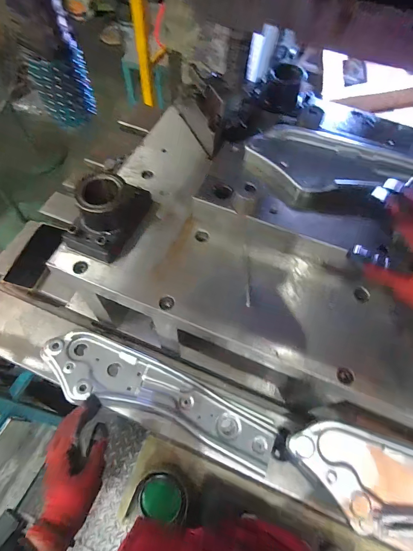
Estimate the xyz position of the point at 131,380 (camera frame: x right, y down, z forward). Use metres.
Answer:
(-0.134, 0.187, 0.561)

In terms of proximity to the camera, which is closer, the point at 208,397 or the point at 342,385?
the point at 342,385

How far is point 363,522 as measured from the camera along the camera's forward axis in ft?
1.427

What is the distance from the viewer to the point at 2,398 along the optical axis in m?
0.866

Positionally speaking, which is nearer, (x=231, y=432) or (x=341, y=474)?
(x=341, y=474)

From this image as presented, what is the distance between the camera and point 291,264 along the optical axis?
45.3 centimetres

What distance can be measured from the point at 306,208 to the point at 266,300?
145 mm

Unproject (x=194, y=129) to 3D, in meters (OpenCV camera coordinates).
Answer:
(-0.022, -0.277, 0.600)

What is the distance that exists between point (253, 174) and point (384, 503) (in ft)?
1.619

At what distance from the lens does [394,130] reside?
0.606 metres

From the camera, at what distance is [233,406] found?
0.555 m

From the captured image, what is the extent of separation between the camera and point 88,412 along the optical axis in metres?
0.445

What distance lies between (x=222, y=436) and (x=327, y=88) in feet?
3.751

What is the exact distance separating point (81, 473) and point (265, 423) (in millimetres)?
297

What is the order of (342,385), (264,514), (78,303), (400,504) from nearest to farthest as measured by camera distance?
(342,385)
(400,504)
(264,514)
(78,303)

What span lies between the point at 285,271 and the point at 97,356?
0.375m

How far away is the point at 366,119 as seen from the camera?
622 mm

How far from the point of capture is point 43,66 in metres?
0.265

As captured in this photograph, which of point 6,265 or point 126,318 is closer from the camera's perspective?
point 126,318

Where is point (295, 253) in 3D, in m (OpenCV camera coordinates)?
(0.129, -0.031, 0.455)

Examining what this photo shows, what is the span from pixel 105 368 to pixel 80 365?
0.044 m

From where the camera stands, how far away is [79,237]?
0.447 m

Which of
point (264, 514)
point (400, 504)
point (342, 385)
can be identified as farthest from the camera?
point (264, 514)
